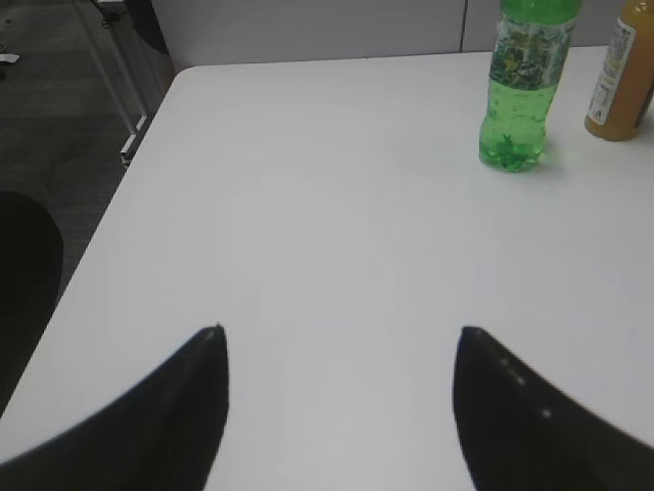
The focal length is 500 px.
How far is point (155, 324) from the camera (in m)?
0.37
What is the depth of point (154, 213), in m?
0.45
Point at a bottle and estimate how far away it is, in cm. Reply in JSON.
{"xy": [534, 28], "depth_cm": 36.5}
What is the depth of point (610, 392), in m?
0.32
